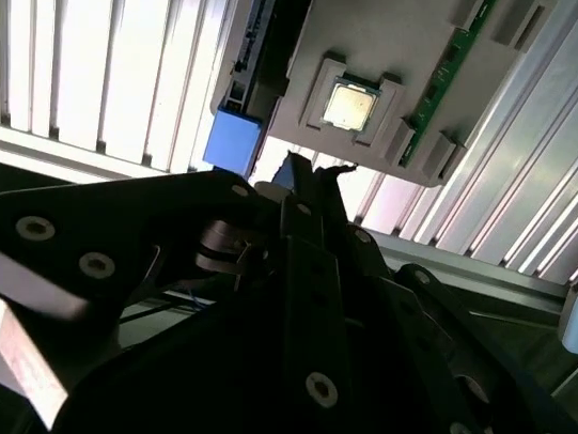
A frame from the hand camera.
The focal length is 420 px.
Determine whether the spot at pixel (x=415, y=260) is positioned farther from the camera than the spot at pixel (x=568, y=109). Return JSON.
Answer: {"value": true}
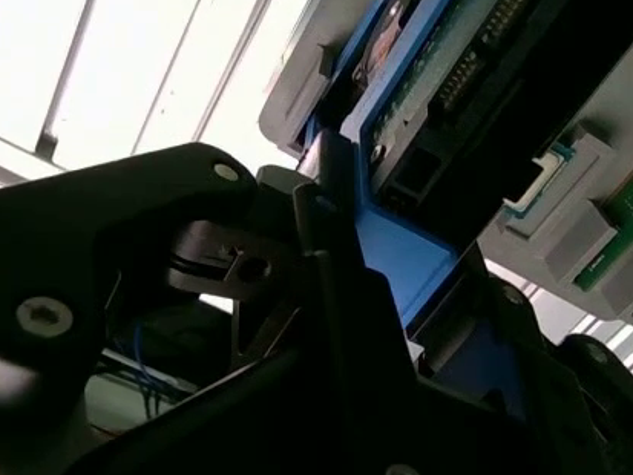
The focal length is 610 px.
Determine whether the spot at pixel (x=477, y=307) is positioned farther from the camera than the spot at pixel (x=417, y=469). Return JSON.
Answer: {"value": true}
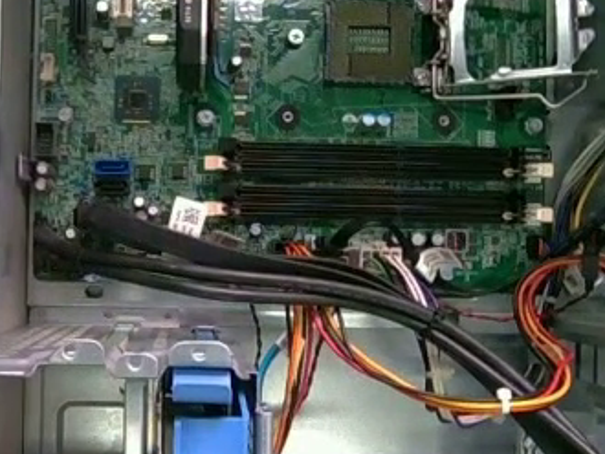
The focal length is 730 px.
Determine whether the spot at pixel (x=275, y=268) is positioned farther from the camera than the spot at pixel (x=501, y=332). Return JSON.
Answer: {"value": false}
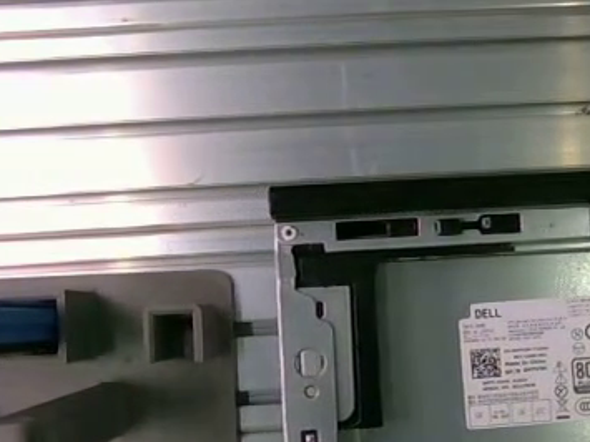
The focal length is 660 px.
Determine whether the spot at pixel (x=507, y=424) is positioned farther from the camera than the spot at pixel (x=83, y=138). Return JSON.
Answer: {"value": false}
